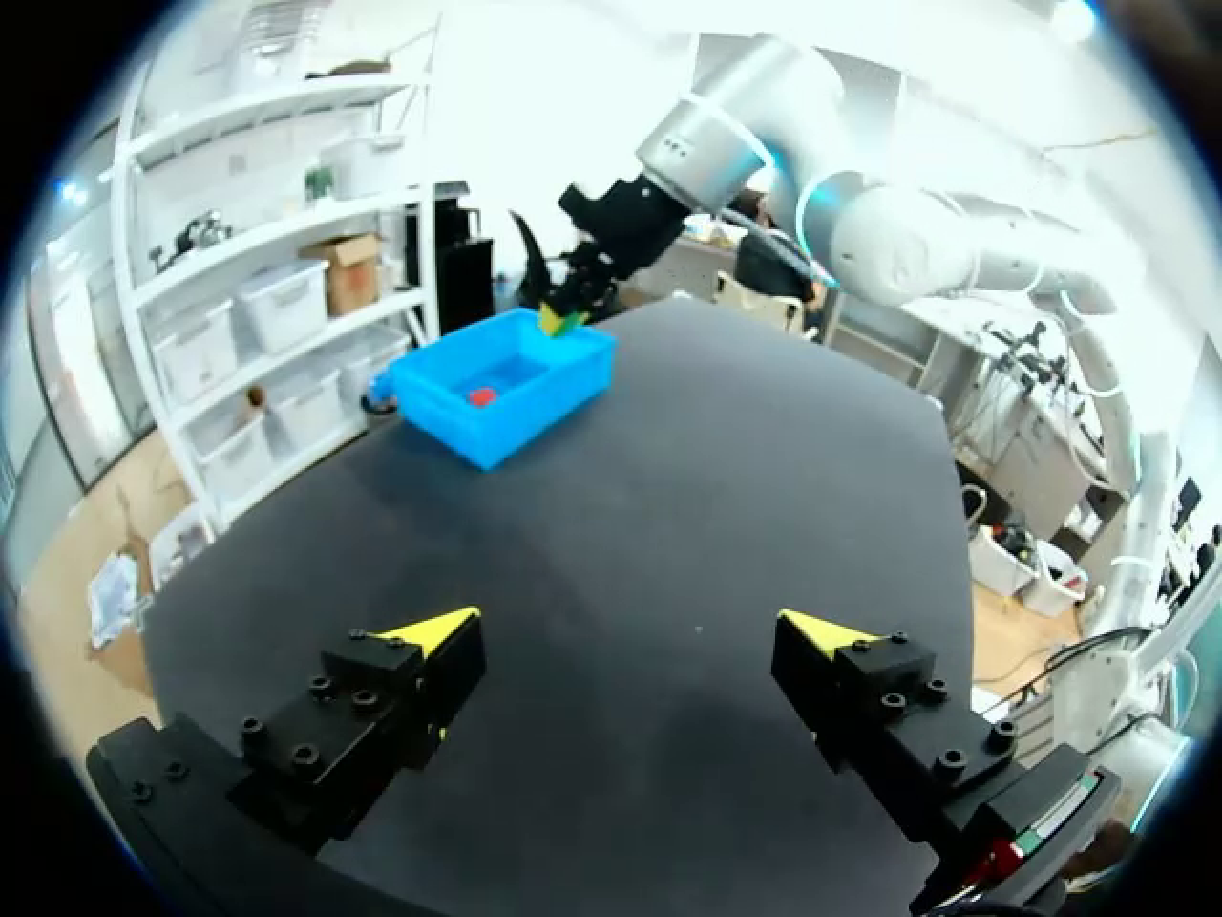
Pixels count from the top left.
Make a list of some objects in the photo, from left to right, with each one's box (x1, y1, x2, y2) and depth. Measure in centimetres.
1. white metal shelf: [220, 415, 367, 527], 105.8 cm
2. white storage bin: [263, 359, 346, 449], 106.1 cm
3. brown cardboard box: [300, 233, 380, 315], 102.7 cm
4. white storage bin: [325, 325, 411, 403], 131.0 cm
5. blue plastic bin: [370, 309, 617, 470], 42.9 cm
6. white desk: [626, 235, 737, 302], 299.4 cm
7. chair: [714, 271, 817, 340], 166.5 cm

